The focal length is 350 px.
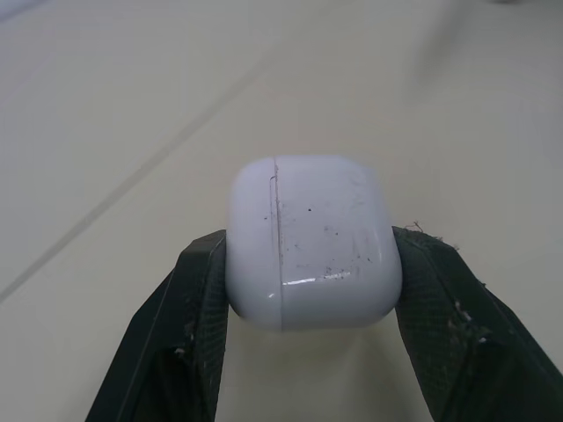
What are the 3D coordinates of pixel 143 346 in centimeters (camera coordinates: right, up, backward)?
(-2.4, -2.4, -6.0)

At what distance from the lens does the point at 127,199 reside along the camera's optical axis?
177mm

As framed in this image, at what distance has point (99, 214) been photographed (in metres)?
0.17

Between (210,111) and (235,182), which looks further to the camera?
(210,111)

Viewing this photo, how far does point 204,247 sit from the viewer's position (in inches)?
3.17

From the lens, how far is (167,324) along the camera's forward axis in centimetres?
6.2

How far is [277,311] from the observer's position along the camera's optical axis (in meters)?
0.08

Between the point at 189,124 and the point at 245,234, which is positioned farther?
the point at 189,124

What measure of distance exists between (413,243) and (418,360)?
0.084 ft

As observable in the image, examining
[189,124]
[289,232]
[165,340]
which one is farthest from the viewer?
[189,124]

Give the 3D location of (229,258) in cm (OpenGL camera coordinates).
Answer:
(-1.3, -1.1, -8.3)

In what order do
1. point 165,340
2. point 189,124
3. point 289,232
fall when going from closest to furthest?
point 165,340 < point 289,232 < point 189,124

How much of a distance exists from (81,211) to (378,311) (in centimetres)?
16.0

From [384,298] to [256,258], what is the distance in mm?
30

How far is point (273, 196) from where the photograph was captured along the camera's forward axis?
89 mm

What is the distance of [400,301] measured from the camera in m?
0.09

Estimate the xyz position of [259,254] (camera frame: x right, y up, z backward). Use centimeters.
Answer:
(-0.5, -1.0, -7.9)

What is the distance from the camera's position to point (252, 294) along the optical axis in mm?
77

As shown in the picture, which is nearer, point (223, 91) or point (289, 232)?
point (289, 232)

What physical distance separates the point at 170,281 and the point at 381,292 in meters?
0.05

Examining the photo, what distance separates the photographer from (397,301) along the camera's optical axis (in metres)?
0.08

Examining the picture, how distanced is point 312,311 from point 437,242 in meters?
0.03
